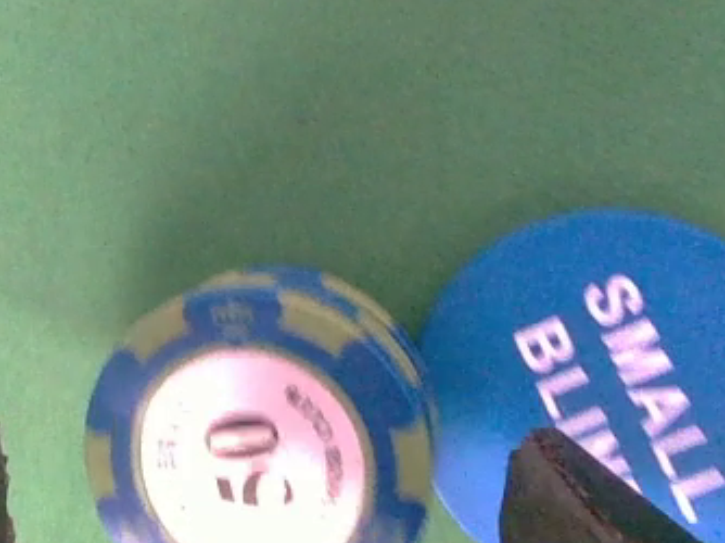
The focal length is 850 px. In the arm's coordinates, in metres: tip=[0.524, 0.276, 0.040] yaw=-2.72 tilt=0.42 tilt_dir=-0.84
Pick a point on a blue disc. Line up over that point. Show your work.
Blue disc: pixel (626, 381)
Going straight down, the gripper lands at: (262, 467)
Offset right in the image ≈ 0.043 m
Offset up in the image ≈ 0.008 m
Image right, in the arm's axes = (cos(yaw), sin(yaw)) = (cos(-2.72), sin(-2.72)) = (-0.912, -0.409)
Image up, in the arm's axes = (-sin(yaw), cos(yaw)) = (0.409, -0.912)
Move = offset right × image right + offset up × image up = 0.043 × (-0.912, -0.409) + 0.008 × (0.409, -0.912) = (-0.036, -0.025) m
Goal = tip + move = (0.524, 0.276) + (-0.036, -0.025) = (0.488, 0.251) m
Distance to move = √((-0.036)² + (-0.025)²) = 0.044 m
Lined up already (within 0.02 m)? 0.044 ≥ 0.02, so no
